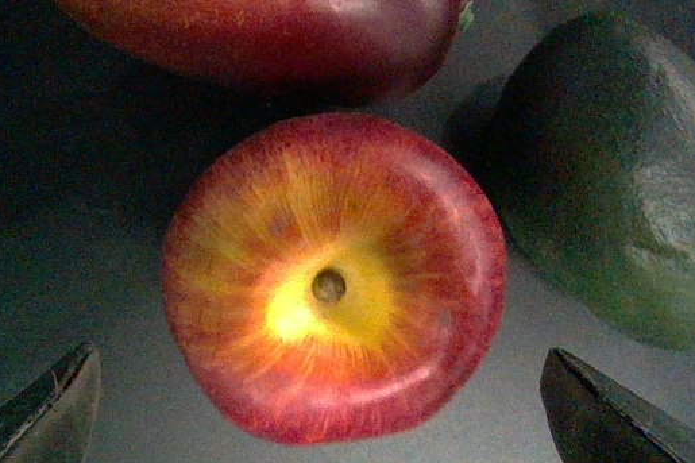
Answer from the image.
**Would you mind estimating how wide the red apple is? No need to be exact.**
65 millimeters.

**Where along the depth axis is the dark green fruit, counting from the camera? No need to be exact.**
117 millimeters.

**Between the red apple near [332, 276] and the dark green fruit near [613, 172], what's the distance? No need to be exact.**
70 millimeters.

